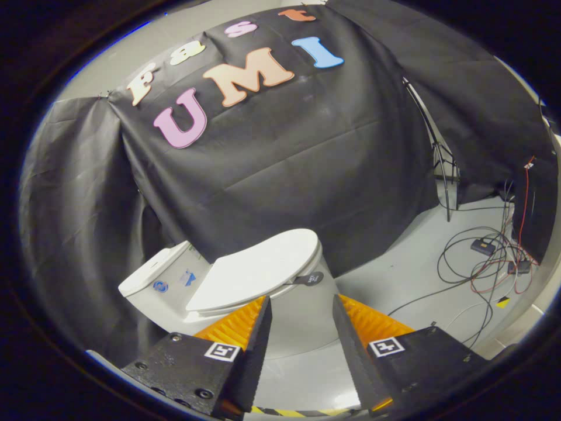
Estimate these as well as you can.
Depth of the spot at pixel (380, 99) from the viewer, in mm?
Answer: 601 millimeters
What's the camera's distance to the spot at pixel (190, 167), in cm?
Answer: 78.6 centimeters
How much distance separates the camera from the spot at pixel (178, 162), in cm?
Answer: 79.1 centimeters
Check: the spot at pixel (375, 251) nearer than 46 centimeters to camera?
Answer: nope
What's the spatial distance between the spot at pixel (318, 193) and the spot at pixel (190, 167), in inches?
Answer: 23.6 inches
